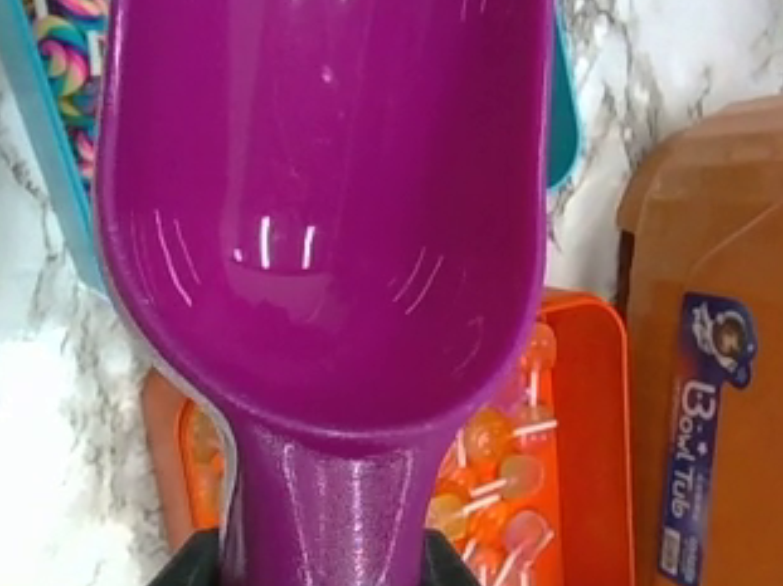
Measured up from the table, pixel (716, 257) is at 0.080 meters.
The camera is 0.372 meters above the table.
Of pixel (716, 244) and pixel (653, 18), pixel (653, 18) is lower.
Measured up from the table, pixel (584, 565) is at 0.024 meters.
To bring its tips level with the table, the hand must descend 0.242 meters.
